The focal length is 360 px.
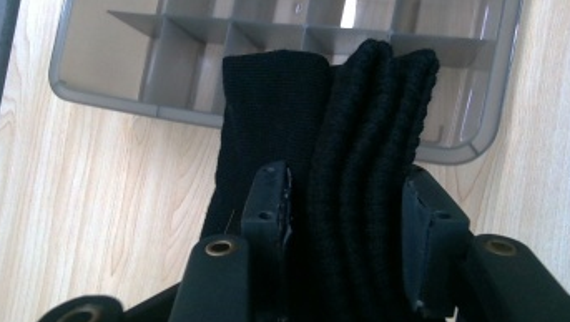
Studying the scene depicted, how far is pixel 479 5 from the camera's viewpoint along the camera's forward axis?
261 millimetres

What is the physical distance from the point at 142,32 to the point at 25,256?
0.847 feet

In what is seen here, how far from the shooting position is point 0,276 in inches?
15.22

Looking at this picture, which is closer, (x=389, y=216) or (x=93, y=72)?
(x=389, y=216)

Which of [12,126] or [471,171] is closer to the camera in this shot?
[471,171]

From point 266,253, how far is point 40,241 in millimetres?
390

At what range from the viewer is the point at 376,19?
0.938 feet

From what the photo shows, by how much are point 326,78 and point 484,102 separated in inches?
5.10

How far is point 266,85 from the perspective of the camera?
0.331 feet

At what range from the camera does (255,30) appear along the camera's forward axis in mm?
275

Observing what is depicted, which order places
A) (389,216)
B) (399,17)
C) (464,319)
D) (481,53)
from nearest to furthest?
(464,319), (389,216), (481,53), (399,17)

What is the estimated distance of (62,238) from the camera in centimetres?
36.5

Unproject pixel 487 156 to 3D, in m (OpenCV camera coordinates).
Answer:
(0.146, -0.003, 0.252)

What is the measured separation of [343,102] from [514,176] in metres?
0.21

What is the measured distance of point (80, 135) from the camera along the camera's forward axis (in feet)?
1.21

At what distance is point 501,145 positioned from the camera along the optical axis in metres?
0.25

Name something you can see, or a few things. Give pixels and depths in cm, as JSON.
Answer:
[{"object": "folded black sock", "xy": [341, 161], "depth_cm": 9.1}]

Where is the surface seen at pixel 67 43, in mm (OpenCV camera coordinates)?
(-163, -88, 280)
